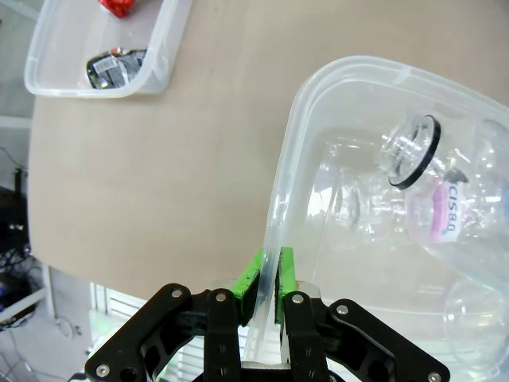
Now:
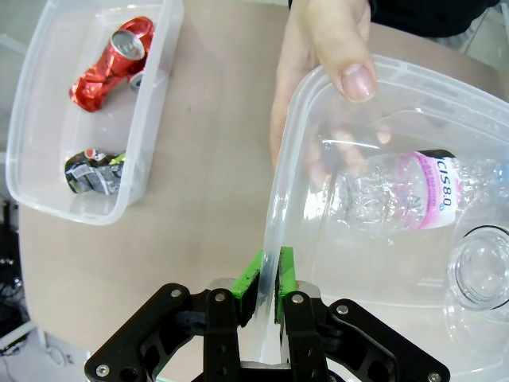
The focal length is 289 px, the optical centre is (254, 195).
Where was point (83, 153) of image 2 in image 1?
[107, 52]
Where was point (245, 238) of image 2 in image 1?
[271, 128]
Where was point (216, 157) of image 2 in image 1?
[243, 49]
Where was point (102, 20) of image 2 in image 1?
out of view
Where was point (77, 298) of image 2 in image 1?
[84, 216]
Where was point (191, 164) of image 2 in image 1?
[217, 57]
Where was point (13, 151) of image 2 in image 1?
[35, 53]
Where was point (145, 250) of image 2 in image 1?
[163, 148]
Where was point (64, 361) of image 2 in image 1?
[72, 333]
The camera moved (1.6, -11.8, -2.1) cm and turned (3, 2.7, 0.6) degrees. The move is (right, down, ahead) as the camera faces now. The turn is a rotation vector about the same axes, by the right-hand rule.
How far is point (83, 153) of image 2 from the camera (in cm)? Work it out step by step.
Same point in image 1: (107, 52)
Lens distortion: too large to triangulate
Depth ≈ 34.3 cm
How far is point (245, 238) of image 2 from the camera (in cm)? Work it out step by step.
Same point in image 1: (271, 128)
Lens distortion: small
Corrected for the turn = (271, 128) rotated by (-3, -2.7, -0.6) degrees = (257, 144)
Shift in y = 144 - 238 = -94 px
Pixels from centre = 144 - 195 = -51 px
Depth = (focal length * move down - pixels from centre * move ahead) / shift = (289 * (-11.8) - (-51) * (-2.1)) / (-94) = (-3410.2 - 107.1) / (-94) = -3517.3 / (-94) = 37.4 cm
